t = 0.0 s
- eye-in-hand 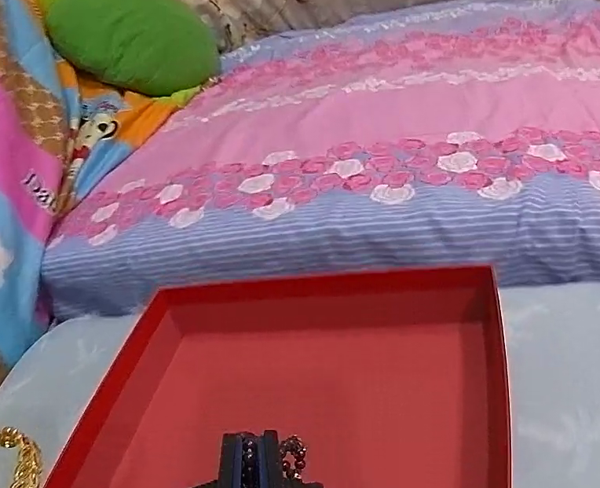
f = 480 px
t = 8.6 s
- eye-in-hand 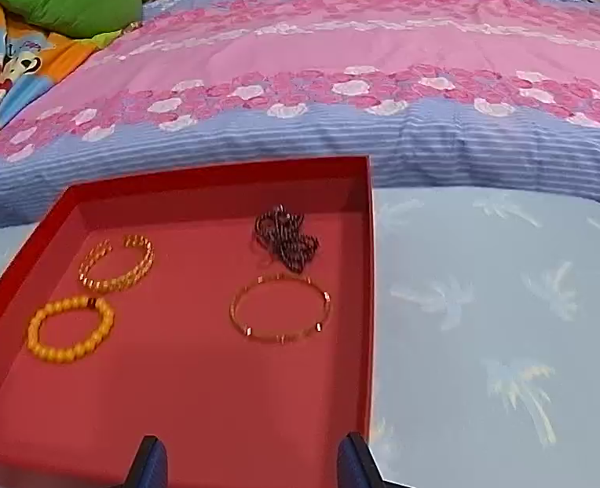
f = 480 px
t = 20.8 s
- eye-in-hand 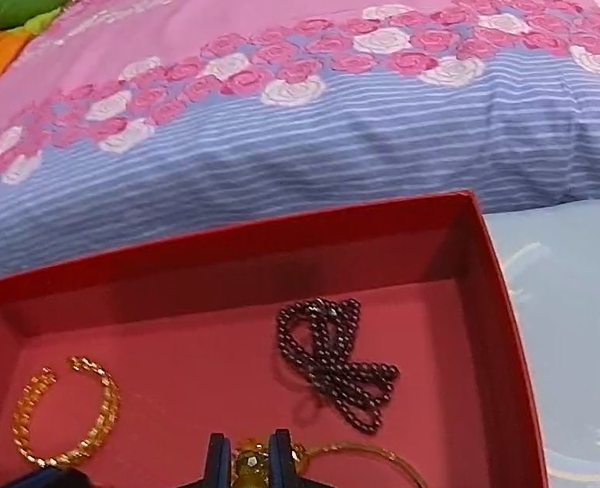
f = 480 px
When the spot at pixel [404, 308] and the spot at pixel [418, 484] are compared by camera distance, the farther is the spot at pixel [404, 308].
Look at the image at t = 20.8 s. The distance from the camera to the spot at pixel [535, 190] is 24 cm.
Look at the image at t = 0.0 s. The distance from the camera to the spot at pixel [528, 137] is 44 cm.
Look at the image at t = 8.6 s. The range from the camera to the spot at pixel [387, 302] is 29 cm.
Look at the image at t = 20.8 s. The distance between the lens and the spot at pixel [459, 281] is 20 cm.
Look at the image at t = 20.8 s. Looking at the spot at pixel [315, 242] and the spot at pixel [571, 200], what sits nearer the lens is the spot at pixel [315, 242].
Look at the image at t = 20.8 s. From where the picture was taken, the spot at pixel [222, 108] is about 28 cm away.
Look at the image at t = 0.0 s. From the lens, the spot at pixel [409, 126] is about 52 cm away.
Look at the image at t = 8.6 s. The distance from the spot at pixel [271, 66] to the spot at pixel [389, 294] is 37 cm.
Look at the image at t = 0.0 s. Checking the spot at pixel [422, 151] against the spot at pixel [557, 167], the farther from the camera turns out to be the spot at pixel [422, 151].
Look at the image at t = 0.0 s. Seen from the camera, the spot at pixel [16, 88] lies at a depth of 56 cm.
